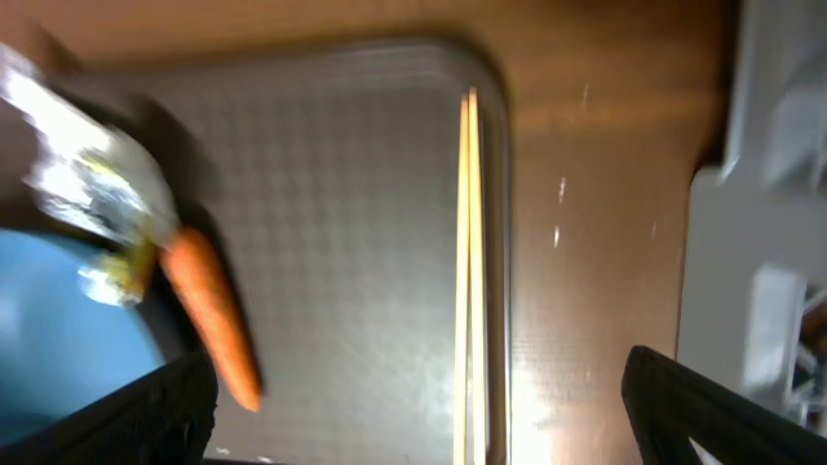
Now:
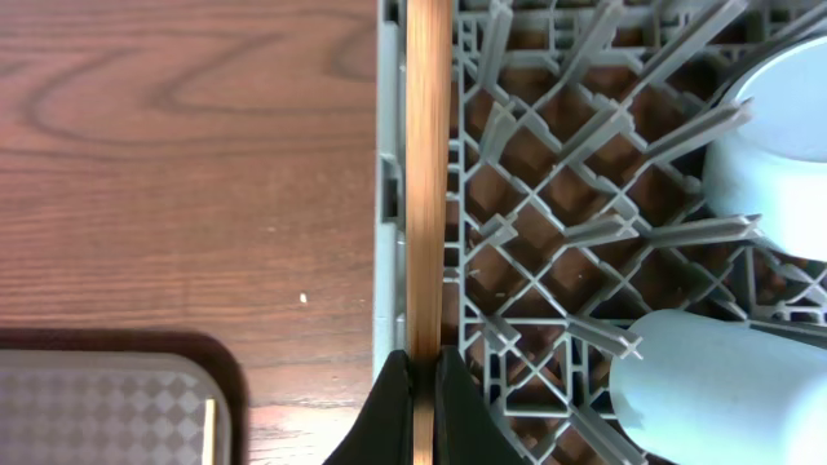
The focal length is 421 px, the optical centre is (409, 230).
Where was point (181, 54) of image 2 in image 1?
out of view
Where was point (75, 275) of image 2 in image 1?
out of view
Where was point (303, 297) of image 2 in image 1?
out of view
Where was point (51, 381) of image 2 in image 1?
[273, 103]
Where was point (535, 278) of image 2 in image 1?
out of view
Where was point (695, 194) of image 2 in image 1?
out of view
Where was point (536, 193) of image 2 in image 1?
out of view
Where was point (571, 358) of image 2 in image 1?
out of view
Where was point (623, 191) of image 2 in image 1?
out of view
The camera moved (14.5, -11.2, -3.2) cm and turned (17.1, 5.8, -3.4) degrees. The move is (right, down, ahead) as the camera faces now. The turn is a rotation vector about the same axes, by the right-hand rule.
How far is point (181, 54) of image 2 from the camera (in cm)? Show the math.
Same point in image 1: out of view, so can't triangulate
Depth by eye ≈ 30.9 cm
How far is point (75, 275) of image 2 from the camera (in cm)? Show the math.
Same point in image 1: out of view, so can't triangulate
Depth by eye ≈ 30.1 cm
